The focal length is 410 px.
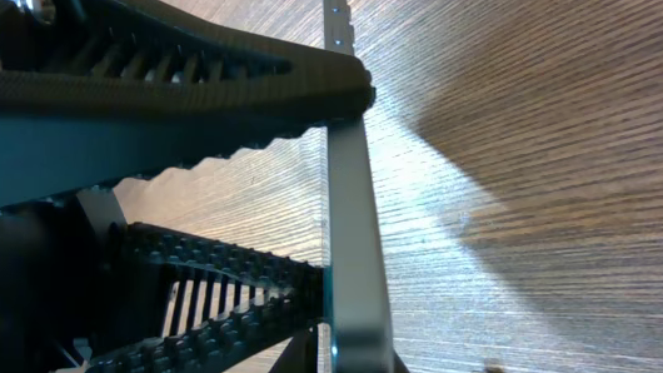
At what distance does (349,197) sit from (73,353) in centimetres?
10.6

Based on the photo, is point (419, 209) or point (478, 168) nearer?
point (478, 168)

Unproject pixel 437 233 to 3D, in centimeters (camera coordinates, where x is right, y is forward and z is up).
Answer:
(5.0, 19.1, -2.2)

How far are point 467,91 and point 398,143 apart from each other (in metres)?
0.043

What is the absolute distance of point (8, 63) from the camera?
0.074 m

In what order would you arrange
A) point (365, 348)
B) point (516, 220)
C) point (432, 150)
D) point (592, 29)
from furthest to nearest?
point (432, 150) > point (516, 220) > point (592, 29) > point (365, 348)

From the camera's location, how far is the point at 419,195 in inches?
7.80

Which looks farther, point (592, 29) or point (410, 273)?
point (410, 273)

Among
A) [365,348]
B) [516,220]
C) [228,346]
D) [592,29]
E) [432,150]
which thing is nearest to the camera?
[365,348]

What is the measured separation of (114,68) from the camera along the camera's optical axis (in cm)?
8.6

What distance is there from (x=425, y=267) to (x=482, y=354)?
0.151ft

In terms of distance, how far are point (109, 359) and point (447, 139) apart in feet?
0.506

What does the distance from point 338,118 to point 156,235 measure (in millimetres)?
98

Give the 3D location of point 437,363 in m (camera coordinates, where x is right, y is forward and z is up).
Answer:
(0.052, 0.194, -0.087)

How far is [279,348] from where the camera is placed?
29.4cm

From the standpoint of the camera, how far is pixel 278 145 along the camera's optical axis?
0.936 ft

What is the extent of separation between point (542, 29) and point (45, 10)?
0.156 metres

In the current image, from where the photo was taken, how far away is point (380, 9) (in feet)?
0.692

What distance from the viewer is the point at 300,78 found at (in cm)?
8.1

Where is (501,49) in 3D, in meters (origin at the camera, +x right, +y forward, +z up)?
(0.069, 0.165, 0.056)

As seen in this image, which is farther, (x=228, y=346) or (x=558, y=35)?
(x=558, y=35)

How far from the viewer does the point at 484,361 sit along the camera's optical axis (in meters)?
0.175

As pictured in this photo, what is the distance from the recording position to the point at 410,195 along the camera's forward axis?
202 millimetres
